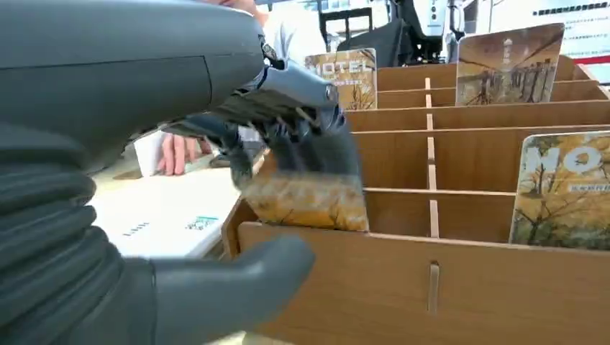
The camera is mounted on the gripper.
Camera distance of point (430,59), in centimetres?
209.4 centimetres
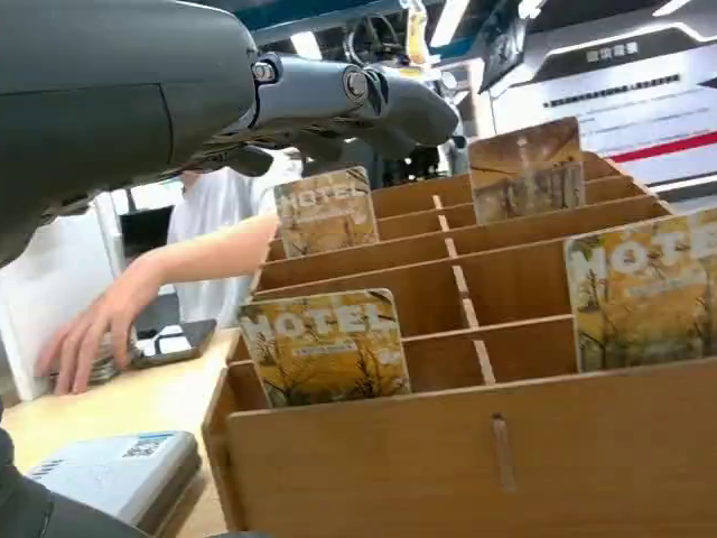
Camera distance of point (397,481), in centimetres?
16.5 centimetres
